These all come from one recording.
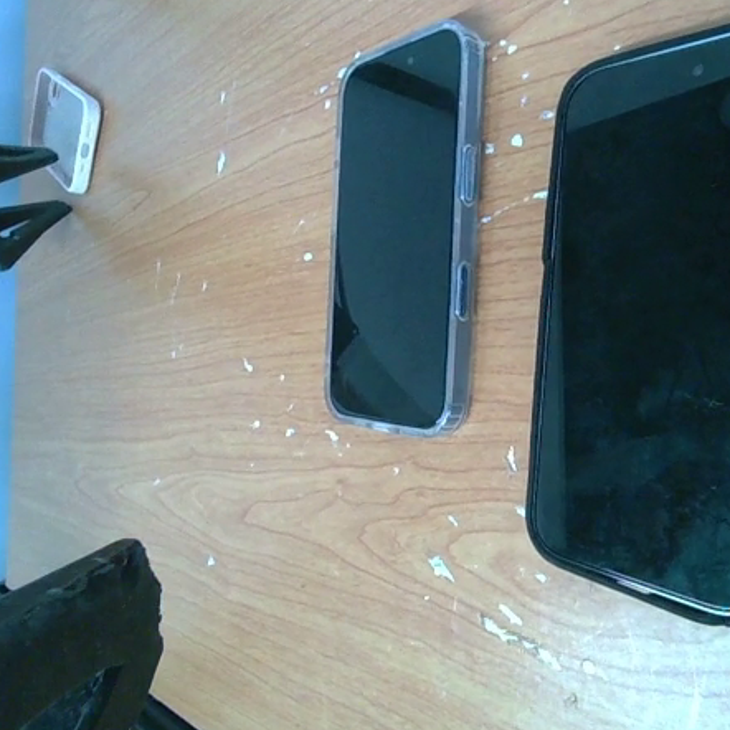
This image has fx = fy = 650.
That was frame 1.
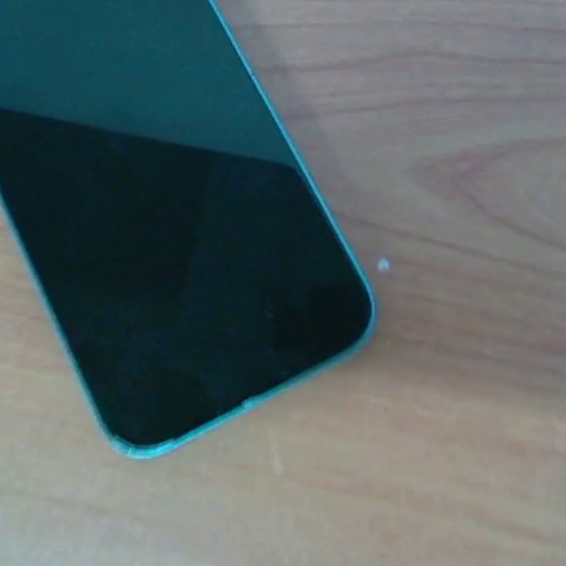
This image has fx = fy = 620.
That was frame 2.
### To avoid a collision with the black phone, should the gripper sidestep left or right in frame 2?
Right.

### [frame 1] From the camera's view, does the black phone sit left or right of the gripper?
Right.

